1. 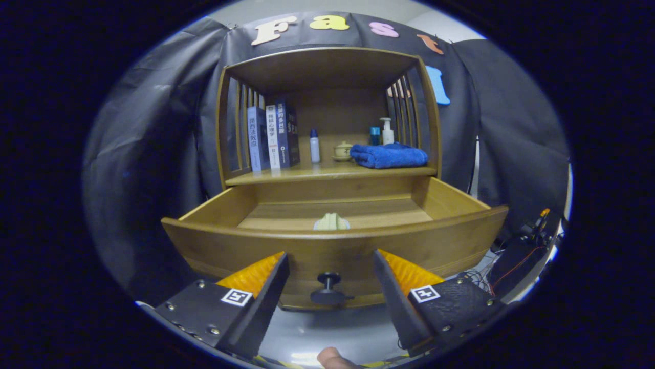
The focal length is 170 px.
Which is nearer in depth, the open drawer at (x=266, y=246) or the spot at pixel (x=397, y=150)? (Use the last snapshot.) open drawer at (x=266, y=246)
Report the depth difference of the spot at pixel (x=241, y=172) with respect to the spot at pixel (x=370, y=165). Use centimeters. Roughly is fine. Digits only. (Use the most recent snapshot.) 6
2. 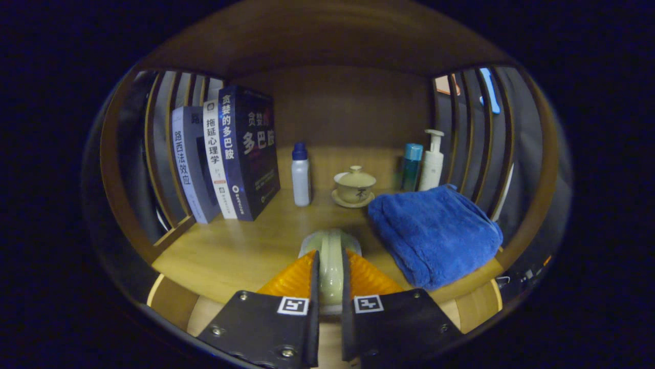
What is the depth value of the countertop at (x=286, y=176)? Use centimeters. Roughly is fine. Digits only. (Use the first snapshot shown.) 38
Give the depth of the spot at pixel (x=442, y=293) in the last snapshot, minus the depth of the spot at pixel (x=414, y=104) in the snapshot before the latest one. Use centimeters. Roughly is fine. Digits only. -27
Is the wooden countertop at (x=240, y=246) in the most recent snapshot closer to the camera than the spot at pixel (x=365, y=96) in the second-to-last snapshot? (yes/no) yes
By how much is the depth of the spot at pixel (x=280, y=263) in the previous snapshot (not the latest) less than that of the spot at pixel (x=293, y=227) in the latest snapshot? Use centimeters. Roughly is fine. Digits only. 14
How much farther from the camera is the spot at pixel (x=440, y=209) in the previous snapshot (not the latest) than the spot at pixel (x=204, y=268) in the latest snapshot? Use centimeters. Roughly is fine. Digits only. 16
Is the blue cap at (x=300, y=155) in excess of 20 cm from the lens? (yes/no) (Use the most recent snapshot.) yes
